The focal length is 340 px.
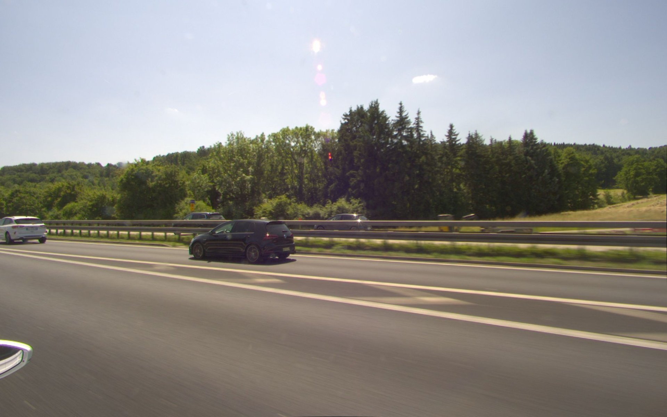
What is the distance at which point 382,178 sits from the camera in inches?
2054

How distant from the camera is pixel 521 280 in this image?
26.9 ft

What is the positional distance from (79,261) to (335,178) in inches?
2132

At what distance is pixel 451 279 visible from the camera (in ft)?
27.4

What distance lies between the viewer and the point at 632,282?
7887 millimetres

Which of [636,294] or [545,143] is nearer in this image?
[636,294]

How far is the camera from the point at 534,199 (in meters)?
61.8

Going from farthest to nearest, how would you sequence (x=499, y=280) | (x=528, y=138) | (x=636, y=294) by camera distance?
1. (x=528, y=138)
2. (x=499, y=280)
3. (x=636, y=294)

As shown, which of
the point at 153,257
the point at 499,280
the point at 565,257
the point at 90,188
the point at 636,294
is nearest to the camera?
the point at 636,294

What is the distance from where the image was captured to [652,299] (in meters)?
6.41

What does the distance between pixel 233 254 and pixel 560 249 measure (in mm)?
12580

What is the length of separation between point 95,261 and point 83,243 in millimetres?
11325

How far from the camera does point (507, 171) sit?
6515 centimetres

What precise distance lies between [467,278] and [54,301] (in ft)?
28.6

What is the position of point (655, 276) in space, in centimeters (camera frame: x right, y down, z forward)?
(851, 156, 902)

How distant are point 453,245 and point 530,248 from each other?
270 cm

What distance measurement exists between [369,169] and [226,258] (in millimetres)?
50146

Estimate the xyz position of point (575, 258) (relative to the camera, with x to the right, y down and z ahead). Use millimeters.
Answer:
(7945, 1373, 11243)

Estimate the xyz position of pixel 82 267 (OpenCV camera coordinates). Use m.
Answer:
(-7.76, 1.56, 10.54)

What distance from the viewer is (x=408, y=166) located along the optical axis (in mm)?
54128

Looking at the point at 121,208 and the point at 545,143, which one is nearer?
the point at 121,208

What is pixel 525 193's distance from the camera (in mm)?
62670

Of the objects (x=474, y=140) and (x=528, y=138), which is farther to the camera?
(x=528, y=138)
